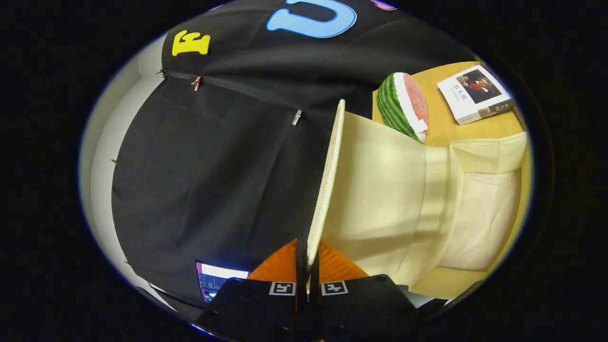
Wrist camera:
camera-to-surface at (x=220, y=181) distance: 76.8 centimeters
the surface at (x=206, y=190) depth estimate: 73.6 centimeters
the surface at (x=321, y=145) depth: 97.5 centimeters
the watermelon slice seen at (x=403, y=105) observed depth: 34.1 centimeters
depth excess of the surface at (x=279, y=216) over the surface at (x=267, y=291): 78.7 centimeters
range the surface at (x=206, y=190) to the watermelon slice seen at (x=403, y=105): 98.2 centimeters
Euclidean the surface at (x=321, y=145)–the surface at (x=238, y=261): 98.5 centimeters
